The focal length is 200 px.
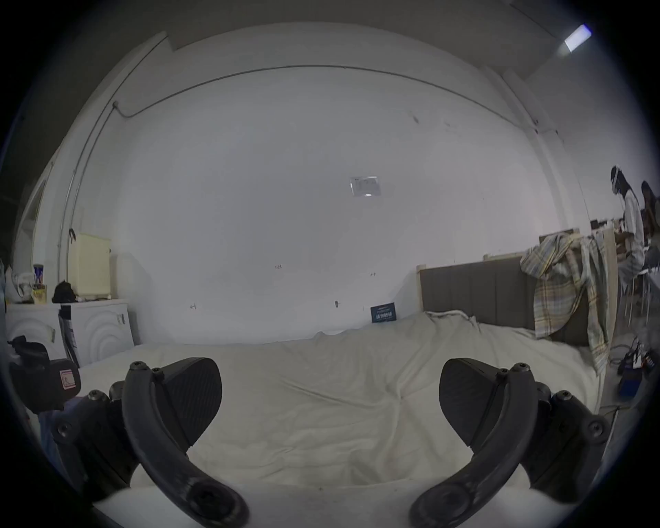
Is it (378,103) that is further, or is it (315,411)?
(378,103)

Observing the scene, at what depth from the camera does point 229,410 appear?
390 mm

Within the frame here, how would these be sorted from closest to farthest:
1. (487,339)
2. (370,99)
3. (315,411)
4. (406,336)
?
(315,411), (487,339), (406,336), (370,99)

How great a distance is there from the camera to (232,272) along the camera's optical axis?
116.2 cm

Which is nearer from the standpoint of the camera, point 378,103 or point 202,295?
point 202,295

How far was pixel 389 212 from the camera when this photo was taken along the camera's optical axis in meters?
1.350

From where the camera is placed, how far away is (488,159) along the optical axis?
1.625m

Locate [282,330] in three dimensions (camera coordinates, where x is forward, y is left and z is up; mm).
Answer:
(1164, 297, -419)

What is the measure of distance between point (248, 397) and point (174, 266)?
3.759 ft

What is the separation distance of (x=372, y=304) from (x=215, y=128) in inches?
76.12

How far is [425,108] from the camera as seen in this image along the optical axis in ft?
5.048

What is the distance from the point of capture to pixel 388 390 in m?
0.438

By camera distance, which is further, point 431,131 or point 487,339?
point 431,131

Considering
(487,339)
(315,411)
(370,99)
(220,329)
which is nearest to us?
(315,411)

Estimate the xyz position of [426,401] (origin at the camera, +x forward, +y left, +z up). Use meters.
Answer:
(0.362, -0.234, -0.334)

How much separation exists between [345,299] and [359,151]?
112.3 cm

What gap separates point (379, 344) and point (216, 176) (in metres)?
1.516

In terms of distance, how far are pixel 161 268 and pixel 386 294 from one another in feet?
5.399

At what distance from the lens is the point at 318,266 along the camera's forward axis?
4.074 ft

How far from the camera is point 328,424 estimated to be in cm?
34.6

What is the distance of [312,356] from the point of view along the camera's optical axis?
0.778 m

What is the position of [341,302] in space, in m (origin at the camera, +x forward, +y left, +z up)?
(1.238, -0.077, -0.246)

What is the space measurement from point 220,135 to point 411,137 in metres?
1.681
